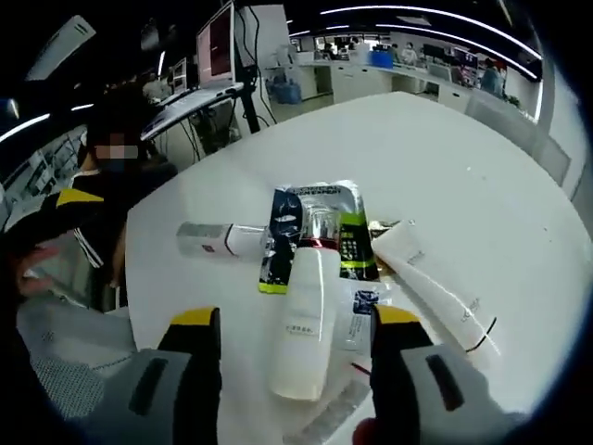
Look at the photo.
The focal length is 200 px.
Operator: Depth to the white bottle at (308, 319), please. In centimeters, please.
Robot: 12.1 centimeters.
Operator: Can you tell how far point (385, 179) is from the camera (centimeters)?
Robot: 26.4 centimeters.
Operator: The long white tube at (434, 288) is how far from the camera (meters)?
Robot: 0.142 meters.
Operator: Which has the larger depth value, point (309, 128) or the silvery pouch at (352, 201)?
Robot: Point (309, 128).
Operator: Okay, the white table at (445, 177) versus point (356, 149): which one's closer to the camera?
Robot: The white table at (445, 177).
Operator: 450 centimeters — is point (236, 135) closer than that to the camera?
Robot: Yes.
